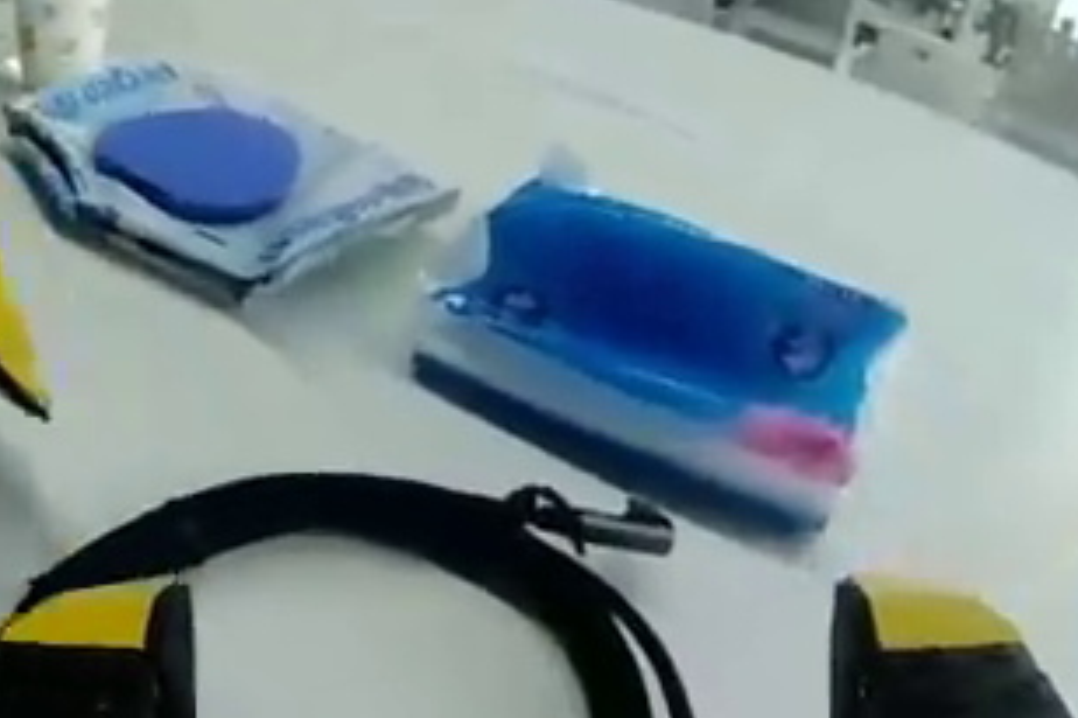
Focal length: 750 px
**Width across the blue tissue pack near (x=666, y=355), please.**
7.7 cm

**If I'm looking through this camera, how far away is the blue tissue pack near (x=666, y=355)?**
21.3 cm

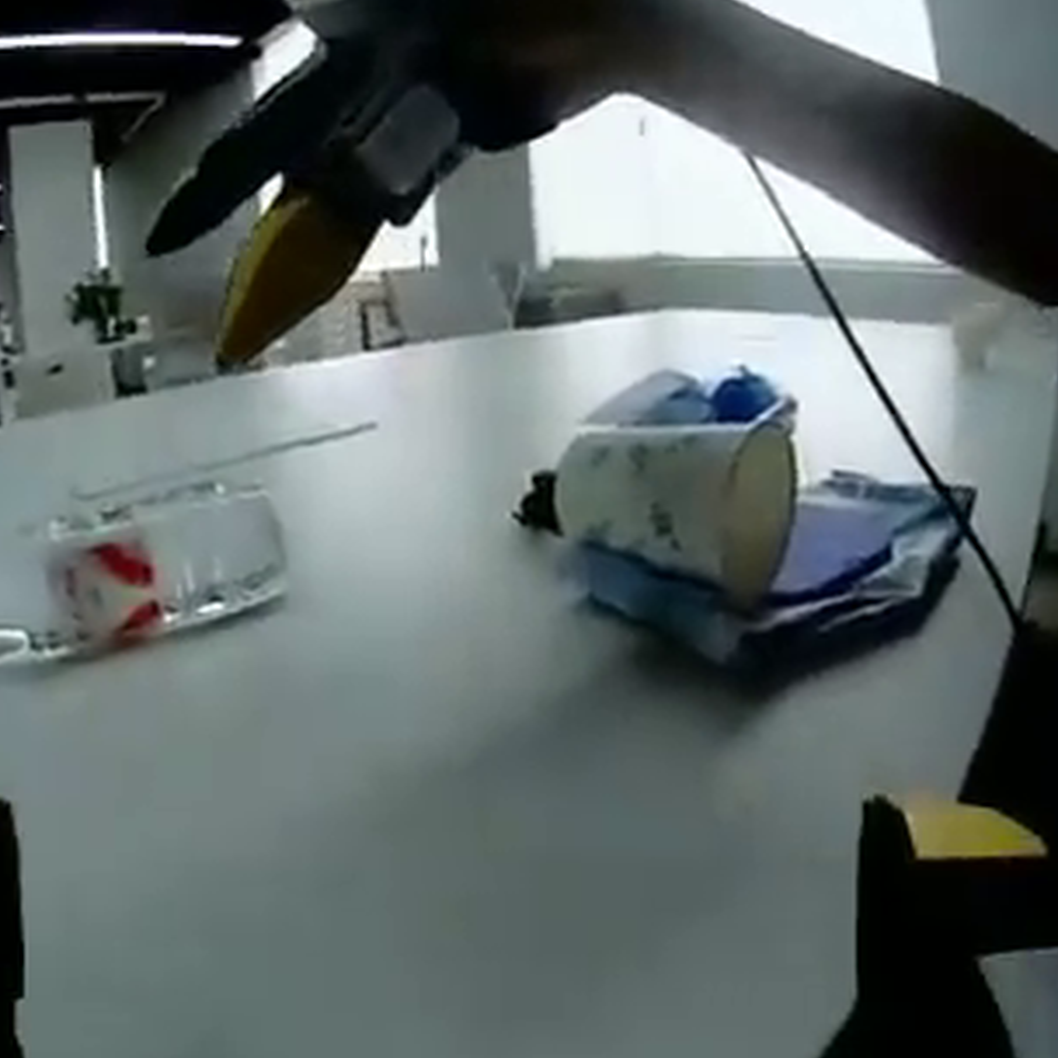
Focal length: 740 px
**Width across the paper cup near (x=697, y=495), please.**
5.7 cm

**If I'm looking through this camera, how far away is the paper cup near (x=697, y=495)?**
25.6 cm

